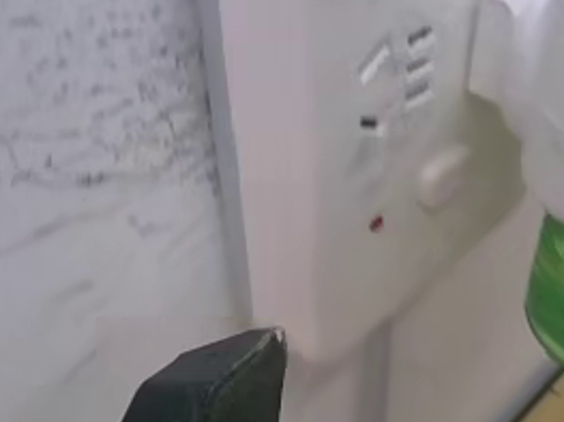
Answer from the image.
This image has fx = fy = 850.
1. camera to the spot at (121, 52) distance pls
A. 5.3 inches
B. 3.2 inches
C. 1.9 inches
A.
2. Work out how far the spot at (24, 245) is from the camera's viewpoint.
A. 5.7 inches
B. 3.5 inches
A.
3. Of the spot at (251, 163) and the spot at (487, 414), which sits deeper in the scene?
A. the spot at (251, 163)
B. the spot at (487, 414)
B.
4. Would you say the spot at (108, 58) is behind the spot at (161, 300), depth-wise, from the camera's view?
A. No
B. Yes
A.
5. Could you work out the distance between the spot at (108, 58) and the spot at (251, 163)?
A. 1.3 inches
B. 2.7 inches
A.
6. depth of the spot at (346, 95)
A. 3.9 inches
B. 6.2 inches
B.
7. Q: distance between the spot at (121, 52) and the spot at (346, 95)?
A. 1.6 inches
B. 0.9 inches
A.
